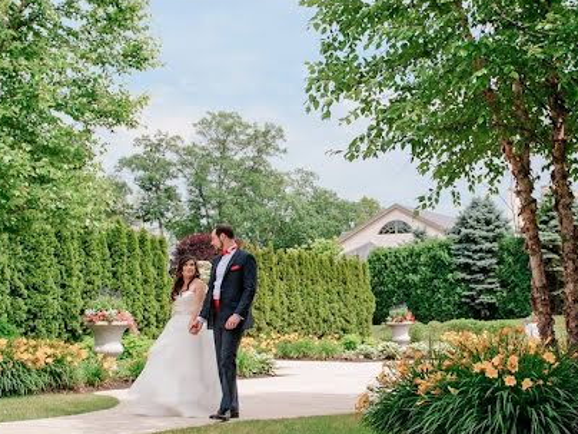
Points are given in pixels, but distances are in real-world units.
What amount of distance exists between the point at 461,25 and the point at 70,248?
370 inches

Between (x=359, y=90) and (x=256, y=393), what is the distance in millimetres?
4610

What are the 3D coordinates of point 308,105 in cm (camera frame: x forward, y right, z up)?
(792, 21, 115)

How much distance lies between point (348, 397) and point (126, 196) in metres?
44.0

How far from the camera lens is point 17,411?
8499mm

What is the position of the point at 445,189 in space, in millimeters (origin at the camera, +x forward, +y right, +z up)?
(8505, 1768, 306)

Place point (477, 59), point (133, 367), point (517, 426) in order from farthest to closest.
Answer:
1. point (133, 367)
2. point (477, 59)
3. point (517, 426)

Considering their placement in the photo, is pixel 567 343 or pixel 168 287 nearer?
pixel 567 343

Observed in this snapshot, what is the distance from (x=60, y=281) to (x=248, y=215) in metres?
36.6

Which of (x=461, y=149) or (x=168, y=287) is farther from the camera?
(x=168, y=287)

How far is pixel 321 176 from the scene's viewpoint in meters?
60.0

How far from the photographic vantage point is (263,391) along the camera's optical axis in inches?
410

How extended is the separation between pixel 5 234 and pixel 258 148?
41.5 meters

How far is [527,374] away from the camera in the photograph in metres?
5.40

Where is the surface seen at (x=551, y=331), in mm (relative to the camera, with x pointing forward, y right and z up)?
(6708, 2368, -1038)

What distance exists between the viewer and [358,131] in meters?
7.92

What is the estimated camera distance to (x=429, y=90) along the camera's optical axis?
6.54 meters

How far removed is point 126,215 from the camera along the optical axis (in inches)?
2040

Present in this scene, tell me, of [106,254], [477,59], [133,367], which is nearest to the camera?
[477,59]

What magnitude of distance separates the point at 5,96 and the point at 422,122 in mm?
5887

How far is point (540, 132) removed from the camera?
7424mm

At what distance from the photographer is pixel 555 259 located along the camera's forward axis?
25164 millimetres

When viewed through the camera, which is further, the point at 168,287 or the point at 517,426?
the point at 168,287
